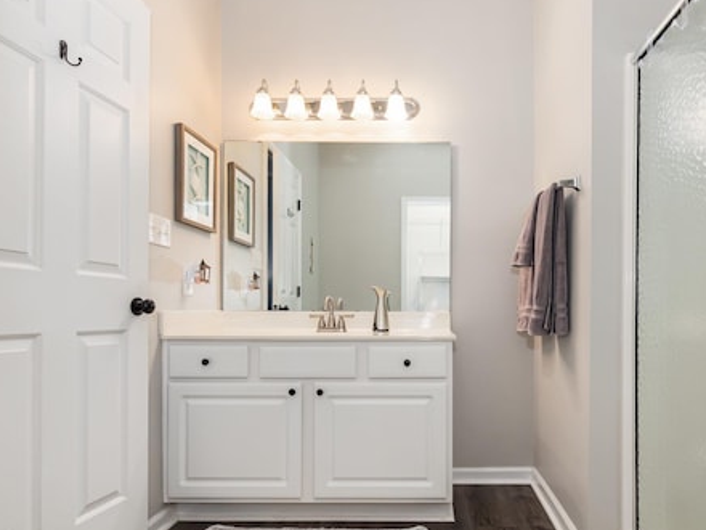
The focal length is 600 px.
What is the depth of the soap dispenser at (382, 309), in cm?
275.6
